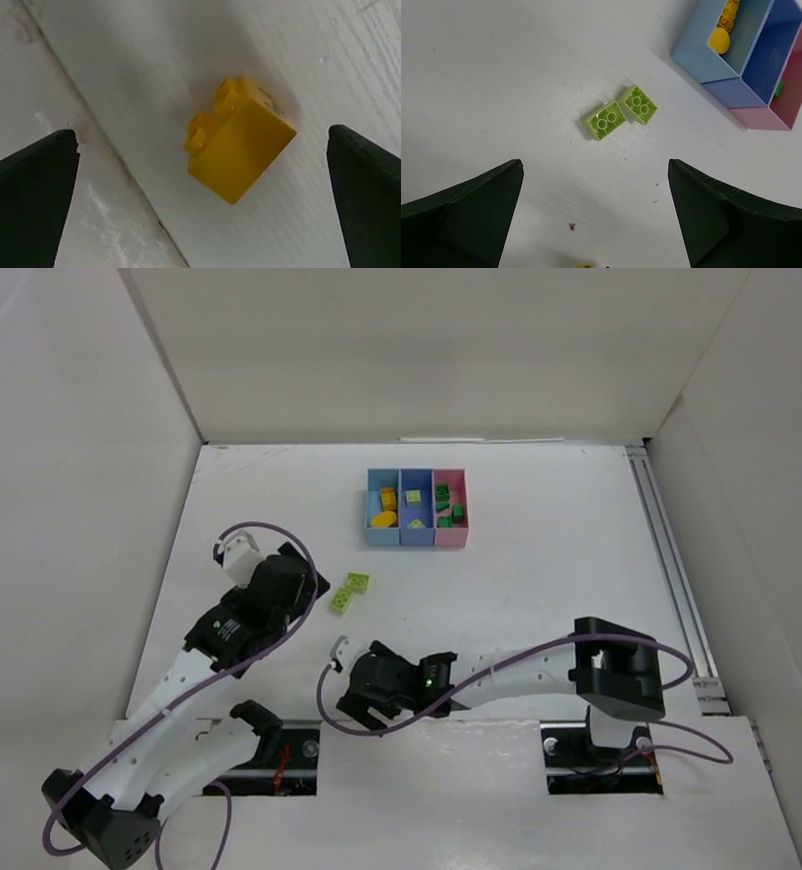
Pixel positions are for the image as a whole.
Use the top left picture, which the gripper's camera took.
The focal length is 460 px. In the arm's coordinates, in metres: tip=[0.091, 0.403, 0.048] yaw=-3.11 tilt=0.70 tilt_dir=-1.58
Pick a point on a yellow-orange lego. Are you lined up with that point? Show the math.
Yellow-orange lego: pixel (241, 137)
Going straight down, the gripper lands at: (201, 136)
Offset right in the picture ≈ 0.012 m
Offset up in the picture ≈ 0.002 m
Picture right, in the arm's axes = (cos(yaw), sin(yaw)) = (cos(-3.11), sin(-3.11)) = (-1.000, -0.032)
Picture up, in the arm's axes = (-sin(yaw), cos(yaw)) = (0.032, -1.000)
Move = offset right · picture right + offset up · picture up = 0.012 · (-1.000, -0.032) + 0.002 · (0.032, -1.000) = (-0.012, -0.002) m
Goal = tip + move = (0.091, 0.403) + (-0.012, -0.002) = (0.079, 0.401) m
Distance to move = √((-0.012)² + (-0.002)²) = 0.012 m
Lined up (within 0.02 m)? 0.012 < 0.02, so yes
